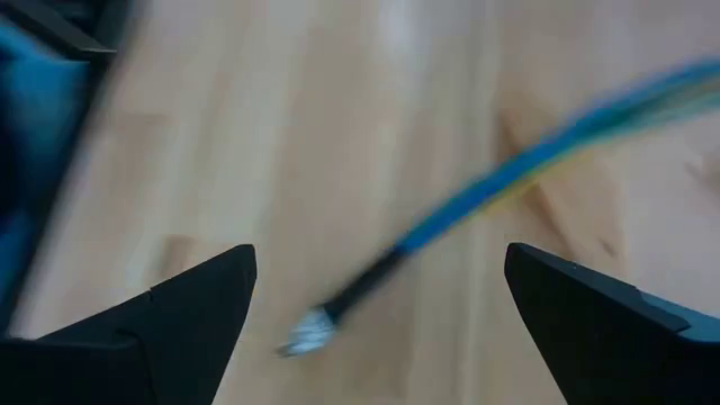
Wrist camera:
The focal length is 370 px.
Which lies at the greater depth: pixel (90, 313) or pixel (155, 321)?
Pixel (90, 313)
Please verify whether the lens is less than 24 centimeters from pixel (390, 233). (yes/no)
Yes
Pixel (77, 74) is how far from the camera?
18.7 centimeters
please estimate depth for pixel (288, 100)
16.6 centimeters
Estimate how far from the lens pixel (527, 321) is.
9.8 centimeters
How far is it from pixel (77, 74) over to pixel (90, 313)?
12.3 centimeters
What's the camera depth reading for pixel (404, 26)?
16.6 centimeters
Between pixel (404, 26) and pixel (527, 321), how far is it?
13.4 centimeters
